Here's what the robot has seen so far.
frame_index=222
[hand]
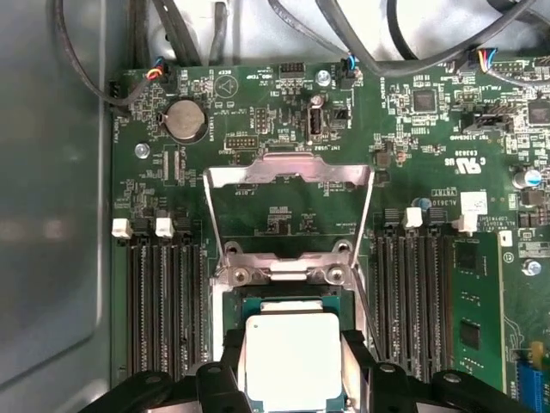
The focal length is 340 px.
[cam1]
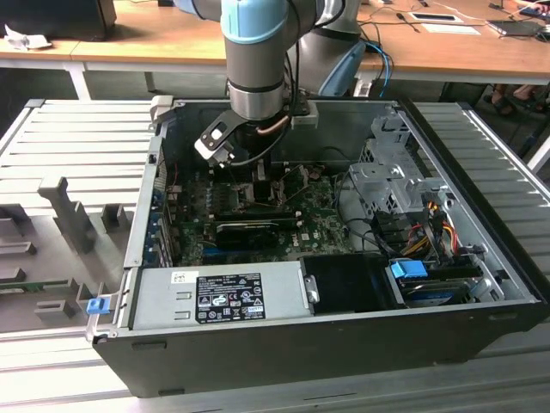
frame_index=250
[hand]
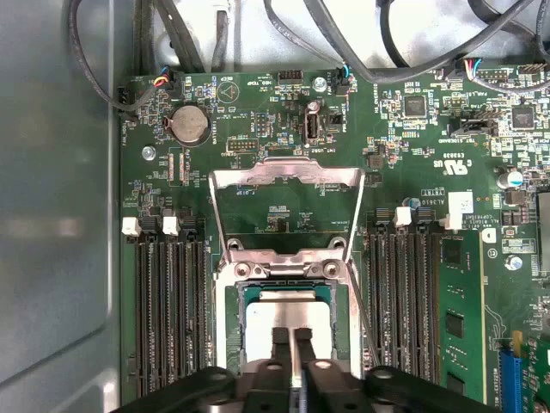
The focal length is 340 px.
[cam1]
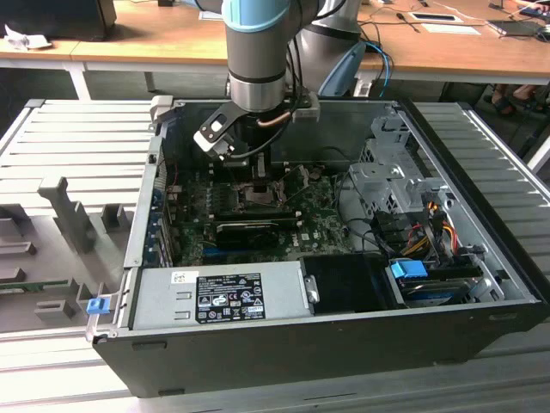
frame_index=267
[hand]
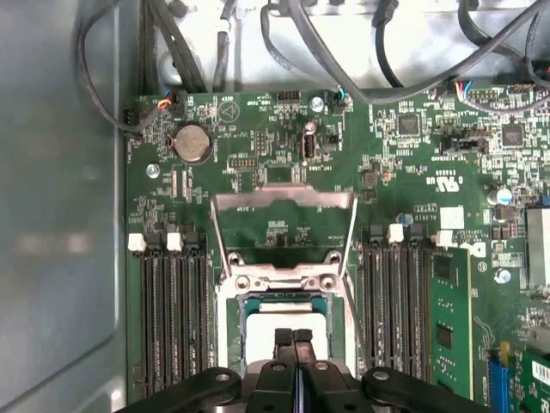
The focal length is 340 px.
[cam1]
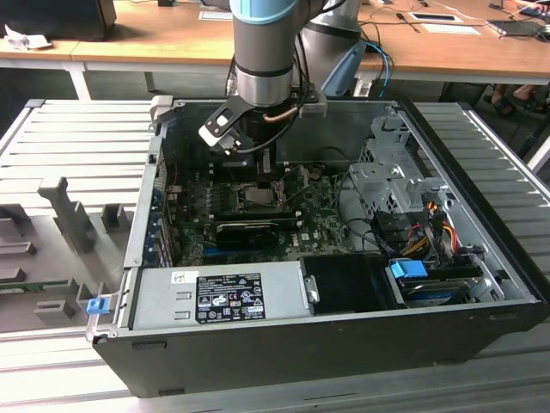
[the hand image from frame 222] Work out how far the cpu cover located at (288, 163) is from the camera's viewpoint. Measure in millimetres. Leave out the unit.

122

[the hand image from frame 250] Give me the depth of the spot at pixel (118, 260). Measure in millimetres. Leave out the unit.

183

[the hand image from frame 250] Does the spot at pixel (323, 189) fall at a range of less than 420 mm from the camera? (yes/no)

yes

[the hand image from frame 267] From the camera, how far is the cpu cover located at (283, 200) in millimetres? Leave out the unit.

192

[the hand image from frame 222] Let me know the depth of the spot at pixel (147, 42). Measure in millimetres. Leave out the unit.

196

